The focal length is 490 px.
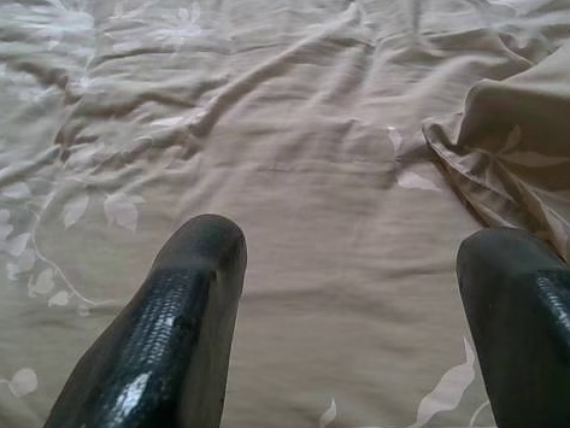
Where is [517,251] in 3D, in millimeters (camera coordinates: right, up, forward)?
(40, -6, 80)

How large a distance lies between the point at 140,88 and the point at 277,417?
1.044ft

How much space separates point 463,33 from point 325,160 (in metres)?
0.19

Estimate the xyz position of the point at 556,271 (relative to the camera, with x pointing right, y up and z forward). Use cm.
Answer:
(4.1, -0.9, 6.9)

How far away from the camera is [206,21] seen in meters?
0.49

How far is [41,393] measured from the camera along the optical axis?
14.17 inches

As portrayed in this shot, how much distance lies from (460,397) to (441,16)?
1.166ft

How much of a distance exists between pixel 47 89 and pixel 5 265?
17.5 centimetres

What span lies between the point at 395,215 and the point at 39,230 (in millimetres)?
295

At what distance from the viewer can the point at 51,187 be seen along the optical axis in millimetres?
431

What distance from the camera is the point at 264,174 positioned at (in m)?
0.42

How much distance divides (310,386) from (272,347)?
0.04 meters

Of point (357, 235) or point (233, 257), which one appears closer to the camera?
point (233, 257)

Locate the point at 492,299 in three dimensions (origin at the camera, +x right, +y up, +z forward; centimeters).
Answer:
(3.6, -1.5, 8.2)

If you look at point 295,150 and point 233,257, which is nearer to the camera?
point 233,257

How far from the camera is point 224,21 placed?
1.617 feet

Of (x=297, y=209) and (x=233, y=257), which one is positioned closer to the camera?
(x=233, y=257)

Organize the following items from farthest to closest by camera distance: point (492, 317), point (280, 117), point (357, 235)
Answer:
point (280, 117) → point (357, 235) → point (492, 317)

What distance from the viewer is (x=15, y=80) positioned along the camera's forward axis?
48.3cm

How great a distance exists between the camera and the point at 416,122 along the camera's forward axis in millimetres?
419

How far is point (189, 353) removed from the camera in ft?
0.21

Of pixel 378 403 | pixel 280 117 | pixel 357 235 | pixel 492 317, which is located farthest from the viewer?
pixel 280 117

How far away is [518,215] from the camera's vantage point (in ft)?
1.19
